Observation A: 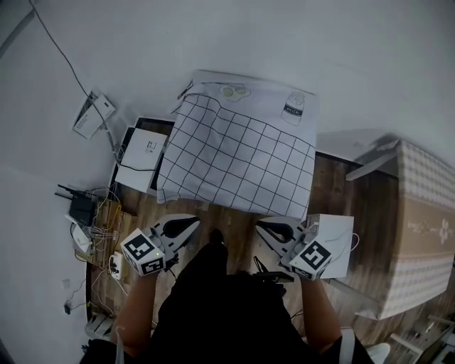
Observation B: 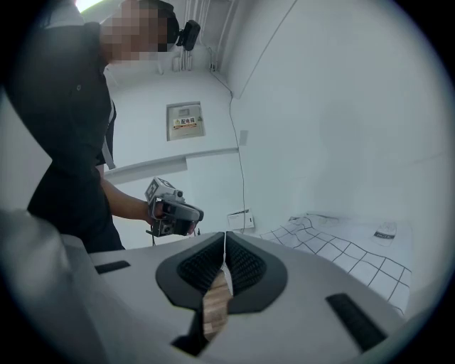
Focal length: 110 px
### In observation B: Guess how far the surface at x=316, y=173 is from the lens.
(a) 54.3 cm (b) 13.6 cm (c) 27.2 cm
a

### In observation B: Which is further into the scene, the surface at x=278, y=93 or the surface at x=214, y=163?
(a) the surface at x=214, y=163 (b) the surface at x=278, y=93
a

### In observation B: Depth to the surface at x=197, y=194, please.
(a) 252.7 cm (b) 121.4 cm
b

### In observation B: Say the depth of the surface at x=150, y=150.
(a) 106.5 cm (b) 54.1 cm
a

